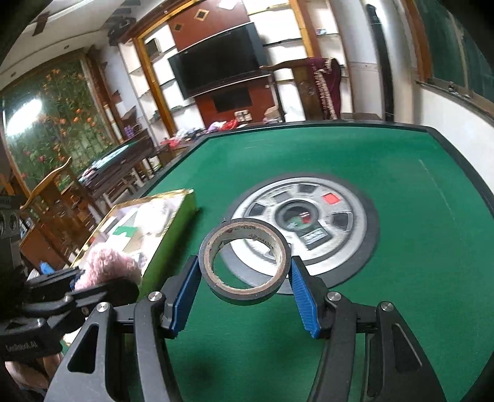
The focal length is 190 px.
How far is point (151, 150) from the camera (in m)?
1.752
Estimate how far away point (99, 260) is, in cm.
8.5
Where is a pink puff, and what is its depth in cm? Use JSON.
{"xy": [105, 263], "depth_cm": 8.7}
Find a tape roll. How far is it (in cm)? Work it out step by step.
Position in the image: (244, 228)
Edges: (208, 285), (283, 235)
Size in the image = √((283 − 208)² + (285 − 235)²) = 90 px
True size ≈ 5.6 cm
Distance from the camera = focal length × true size ÷ size in the image = 190 × 5.6 ÷ 90 = 11.8 cm
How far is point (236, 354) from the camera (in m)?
0.141
